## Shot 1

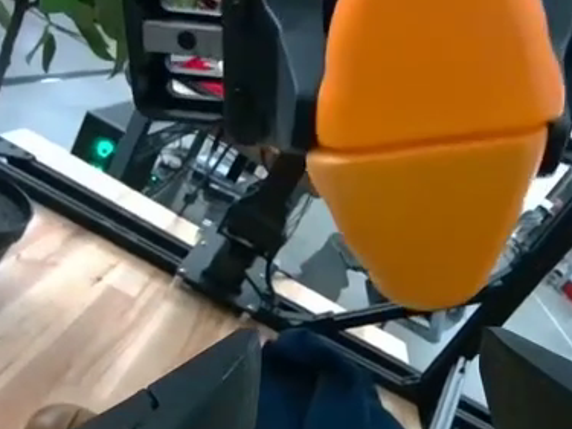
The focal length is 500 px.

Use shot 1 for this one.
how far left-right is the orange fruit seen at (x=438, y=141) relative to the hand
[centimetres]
Probably 0.8 cm right.
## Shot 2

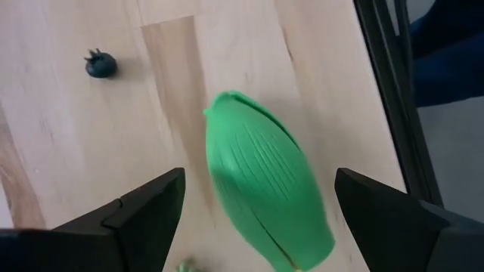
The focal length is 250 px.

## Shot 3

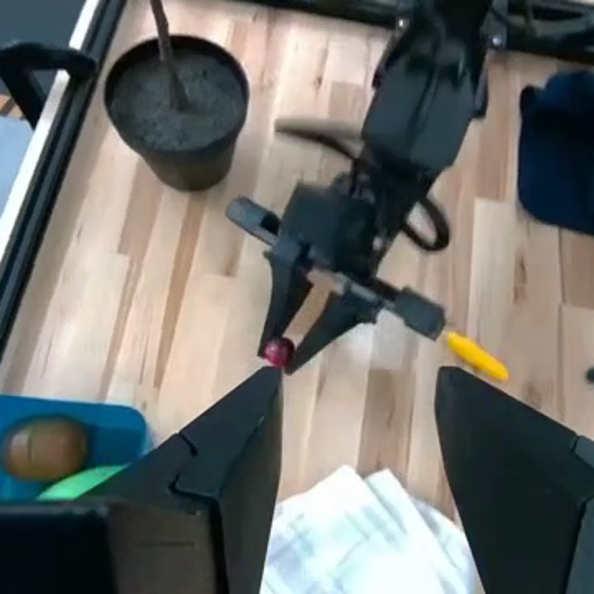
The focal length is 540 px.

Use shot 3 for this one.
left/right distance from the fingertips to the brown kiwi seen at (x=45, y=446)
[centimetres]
Roughly 21.8 cm left.
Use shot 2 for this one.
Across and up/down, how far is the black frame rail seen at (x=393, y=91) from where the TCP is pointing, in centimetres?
The move is 9.0 cm right and 2.9 cm up.
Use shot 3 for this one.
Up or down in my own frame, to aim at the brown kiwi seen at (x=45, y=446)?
Shift down, then it points at the brown kiwi seen at (x=45, y=446).
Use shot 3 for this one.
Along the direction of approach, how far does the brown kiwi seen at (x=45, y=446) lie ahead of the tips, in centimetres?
24.1 cm.
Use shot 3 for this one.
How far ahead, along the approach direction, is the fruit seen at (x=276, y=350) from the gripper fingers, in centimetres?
Roughly 26.7 cm ahead of the tips.
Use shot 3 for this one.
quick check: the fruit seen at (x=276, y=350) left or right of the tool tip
From what I can see, left.
